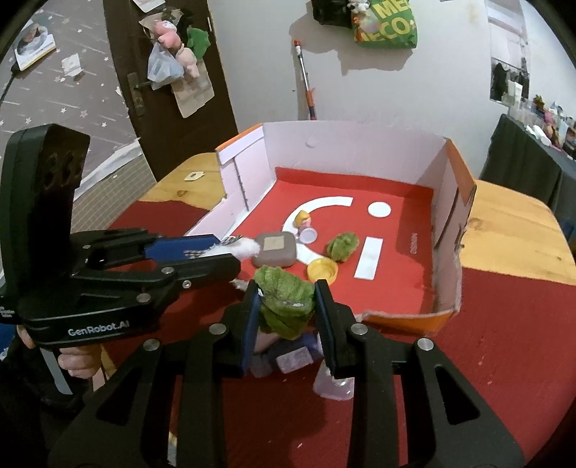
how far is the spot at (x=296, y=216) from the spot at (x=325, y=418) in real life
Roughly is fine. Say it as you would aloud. nine inches
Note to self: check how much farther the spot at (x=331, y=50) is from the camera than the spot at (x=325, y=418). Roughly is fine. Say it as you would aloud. thirty-two inches
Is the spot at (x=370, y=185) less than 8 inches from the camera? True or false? false
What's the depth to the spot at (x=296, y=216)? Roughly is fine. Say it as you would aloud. eleven inches
